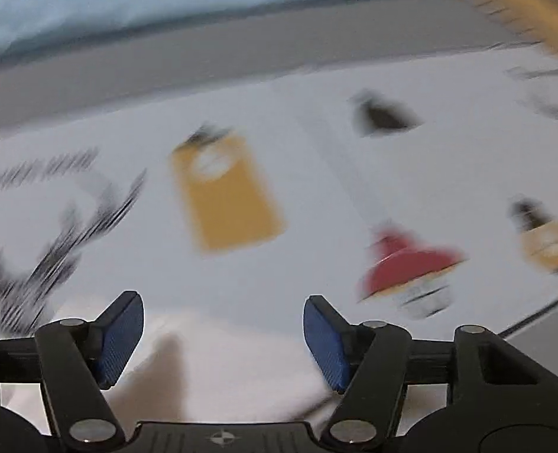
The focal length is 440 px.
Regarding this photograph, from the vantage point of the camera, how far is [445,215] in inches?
12.46

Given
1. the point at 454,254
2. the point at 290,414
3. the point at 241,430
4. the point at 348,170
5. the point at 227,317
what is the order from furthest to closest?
the point at 348,170 > the point at 454,254 > the point at 227,317 > the point at 290,414 > the point at 241,430

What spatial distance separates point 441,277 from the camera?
0.921 feet

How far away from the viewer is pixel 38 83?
0.408 meters

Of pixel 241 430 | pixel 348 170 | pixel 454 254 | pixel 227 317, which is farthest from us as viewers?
pixel 348 170

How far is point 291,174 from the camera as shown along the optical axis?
1.100ft

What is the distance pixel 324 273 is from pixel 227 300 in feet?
0.208

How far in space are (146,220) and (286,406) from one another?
0.159m

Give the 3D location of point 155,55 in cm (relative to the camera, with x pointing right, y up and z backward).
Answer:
(-13.3, 18.8, -44.7)

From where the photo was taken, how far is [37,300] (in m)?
0.249

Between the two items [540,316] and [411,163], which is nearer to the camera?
[540,316]

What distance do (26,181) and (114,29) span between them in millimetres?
252

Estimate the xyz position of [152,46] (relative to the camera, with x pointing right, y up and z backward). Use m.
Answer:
(-0.140, 0.204, -0.459)

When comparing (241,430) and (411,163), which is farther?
(411,163)

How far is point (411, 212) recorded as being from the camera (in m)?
0.317

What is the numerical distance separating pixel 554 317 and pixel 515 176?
139mm

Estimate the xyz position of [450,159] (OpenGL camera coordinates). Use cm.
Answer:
(14.9, 5.6, -35.8)

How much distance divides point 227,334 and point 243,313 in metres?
0.016

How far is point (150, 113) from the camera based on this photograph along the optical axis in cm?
37.7

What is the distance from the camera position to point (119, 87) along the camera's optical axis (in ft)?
1.326

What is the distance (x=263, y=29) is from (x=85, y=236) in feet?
1.120

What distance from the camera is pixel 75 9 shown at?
44.4 centimetres

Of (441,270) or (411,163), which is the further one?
(411,163)
